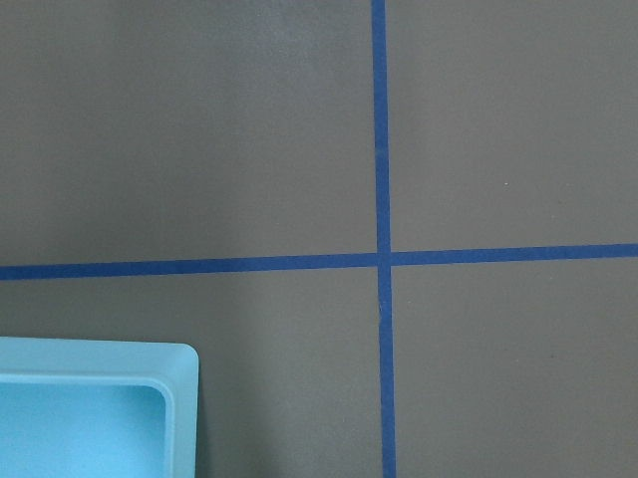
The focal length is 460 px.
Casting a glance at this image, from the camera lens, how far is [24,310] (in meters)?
0.331

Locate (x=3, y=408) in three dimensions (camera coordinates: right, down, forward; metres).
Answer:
(-0.227, 0.124, 0.329)

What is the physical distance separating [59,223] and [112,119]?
8.4cm

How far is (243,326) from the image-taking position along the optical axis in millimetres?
339

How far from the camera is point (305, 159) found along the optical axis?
0.337 meters

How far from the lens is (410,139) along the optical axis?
340mm

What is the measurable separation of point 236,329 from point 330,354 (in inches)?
2.83

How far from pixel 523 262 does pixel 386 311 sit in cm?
11.1

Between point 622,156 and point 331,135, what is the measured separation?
0.728 ft

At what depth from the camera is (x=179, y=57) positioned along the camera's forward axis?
330mm

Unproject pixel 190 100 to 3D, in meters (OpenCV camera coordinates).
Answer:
(-0.092, -0.099, 0.331)

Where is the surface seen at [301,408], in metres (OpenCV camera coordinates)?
(-0.013, 0.128, 0.344)

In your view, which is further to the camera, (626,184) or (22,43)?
(626,184)

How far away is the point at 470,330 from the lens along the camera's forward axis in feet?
1.140

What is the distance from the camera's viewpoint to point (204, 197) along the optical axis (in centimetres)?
33.4

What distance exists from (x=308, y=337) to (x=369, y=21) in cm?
23.6

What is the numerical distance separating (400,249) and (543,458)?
0.649ft

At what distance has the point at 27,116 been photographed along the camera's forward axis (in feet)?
1.070

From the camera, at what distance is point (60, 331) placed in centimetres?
33.3
